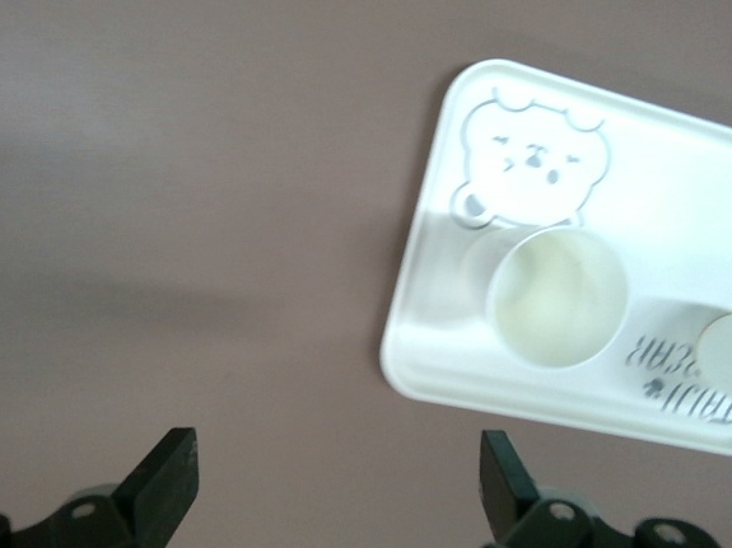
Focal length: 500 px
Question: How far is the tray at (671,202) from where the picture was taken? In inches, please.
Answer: 13.1 in from the camera.

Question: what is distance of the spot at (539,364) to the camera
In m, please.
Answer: 0.256 m or so.

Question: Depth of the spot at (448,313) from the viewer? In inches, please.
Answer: That's 12.9 in.

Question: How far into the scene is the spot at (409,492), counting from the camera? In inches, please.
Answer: About 13.9 in from the camera.

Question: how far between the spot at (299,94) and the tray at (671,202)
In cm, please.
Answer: My estimate is 25.8 cm.

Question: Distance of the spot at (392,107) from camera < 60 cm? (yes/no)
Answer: yes

